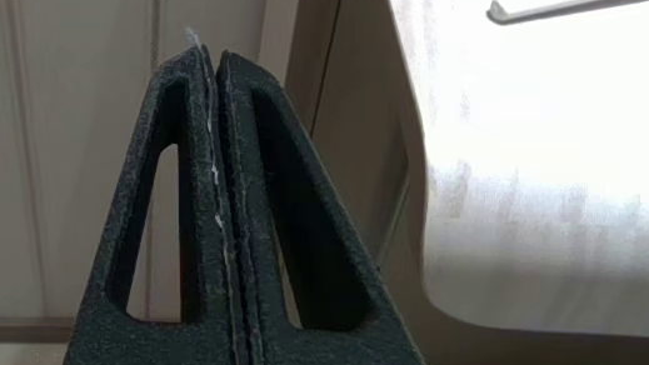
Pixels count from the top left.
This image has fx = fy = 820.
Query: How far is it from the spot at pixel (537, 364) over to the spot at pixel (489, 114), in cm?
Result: 89.4 cm
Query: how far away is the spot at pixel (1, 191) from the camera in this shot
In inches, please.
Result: 34.8 in
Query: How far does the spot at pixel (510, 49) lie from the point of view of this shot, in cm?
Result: 33.0 cm
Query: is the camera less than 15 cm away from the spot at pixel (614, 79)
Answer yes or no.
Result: no
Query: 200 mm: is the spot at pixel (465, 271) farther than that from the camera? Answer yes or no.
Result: yes
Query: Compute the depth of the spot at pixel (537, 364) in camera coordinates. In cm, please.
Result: 113.9 cm
